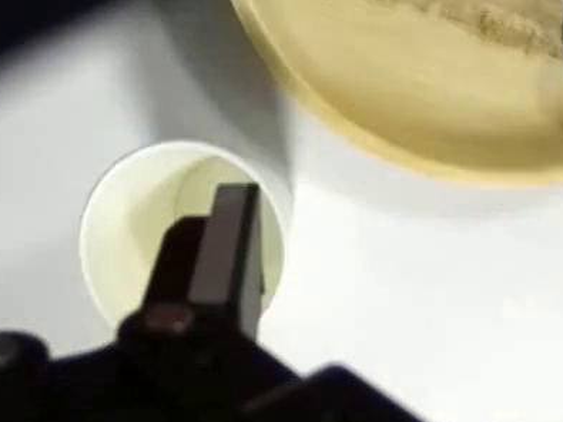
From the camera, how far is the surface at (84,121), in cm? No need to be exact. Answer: about 45cm
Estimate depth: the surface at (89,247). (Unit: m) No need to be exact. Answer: about 0.37m
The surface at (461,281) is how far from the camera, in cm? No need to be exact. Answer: about 43cm
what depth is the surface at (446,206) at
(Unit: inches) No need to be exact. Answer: about 17in
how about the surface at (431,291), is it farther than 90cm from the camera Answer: no
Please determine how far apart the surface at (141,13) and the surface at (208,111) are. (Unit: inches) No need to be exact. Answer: about 2in
